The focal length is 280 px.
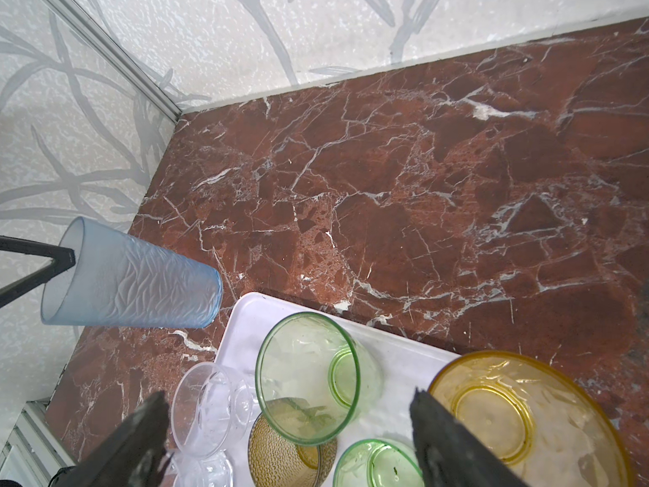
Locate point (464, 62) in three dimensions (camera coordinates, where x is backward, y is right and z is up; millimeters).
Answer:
(-435, 195, 239)

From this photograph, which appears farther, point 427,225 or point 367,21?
point 367,21

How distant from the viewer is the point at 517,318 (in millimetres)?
302

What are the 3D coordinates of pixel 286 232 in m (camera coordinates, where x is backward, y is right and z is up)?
(-0.442, -0.062, 0.016)

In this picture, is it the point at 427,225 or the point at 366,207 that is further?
the point at 366,207

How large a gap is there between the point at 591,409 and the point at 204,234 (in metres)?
0.508

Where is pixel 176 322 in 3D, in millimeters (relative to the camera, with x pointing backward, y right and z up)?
(-267, -148, -73)

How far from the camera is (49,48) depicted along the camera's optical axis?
1.668ft

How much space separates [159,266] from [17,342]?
57.2cm

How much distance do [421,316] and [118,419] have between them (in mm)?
491

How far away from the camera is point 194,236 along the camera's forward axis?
1.697 feet

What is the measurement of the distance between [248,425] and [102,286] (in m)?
0.244

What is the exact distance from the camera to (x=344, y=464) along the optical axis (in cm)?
23.8

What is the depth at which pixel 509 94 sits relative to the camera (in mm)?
393

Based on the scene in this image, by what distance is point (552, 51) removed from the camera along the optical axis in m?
0.393

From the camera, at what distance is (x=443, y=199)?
372 millimetres

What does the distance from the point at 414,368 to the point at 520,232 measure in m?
0.174

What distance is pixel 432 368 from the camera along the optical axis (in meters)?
0.306

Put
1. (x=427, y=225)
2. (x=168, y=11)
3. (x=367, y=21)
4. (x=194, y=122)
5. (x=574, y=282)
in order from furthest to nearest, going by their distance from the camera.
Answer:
(x=194, y=122)
(x=168, y=11)
(x=367, y=21)
(x=427, y=225)
(x=574, y=282)

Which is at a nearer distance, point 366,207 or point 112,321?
point 112,321

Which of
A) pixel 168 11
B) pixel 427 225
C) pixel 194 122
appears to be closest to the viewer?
pixel 427 225

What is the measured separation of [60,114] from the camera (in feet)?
1.756

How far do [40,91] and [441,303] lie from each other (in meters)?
0.799
